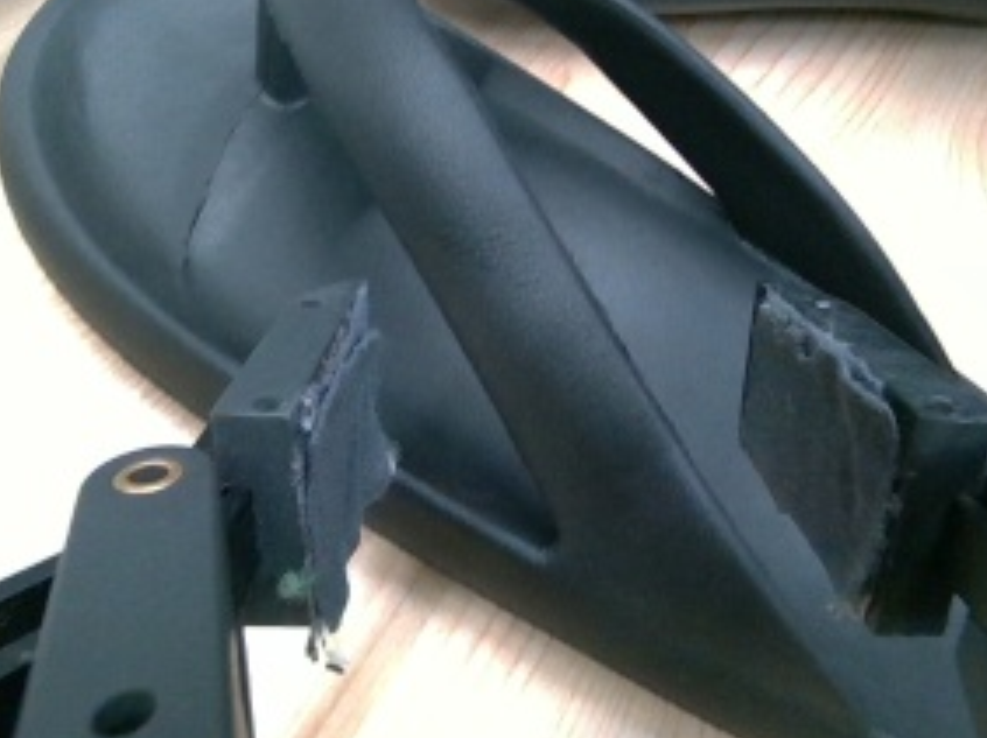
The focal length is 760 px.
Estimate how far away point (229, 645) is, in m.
0.052
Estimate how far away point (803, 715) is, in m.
0.125
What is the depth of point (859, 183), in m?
0.228
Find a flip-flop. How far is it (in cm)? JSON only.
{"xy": [271, 141], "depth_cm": 17.2}
